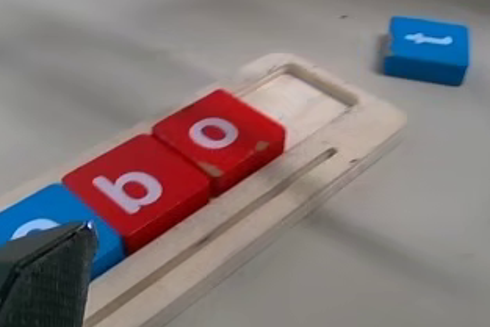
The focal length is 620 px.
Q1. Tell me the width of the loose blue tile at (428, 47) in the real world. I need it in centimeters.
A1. My estimate is 3.3 cm.

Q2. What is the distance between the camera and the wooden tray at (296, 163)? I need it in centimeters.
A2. The camera is 19.5 cm from the wooden tray at (296, 163).

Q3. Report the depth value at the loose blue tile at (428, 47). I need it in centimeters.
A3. About 23.6 cm.

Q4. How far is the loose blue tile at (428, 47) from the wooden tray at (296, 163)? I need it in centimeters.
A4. 8.2 cm or so.

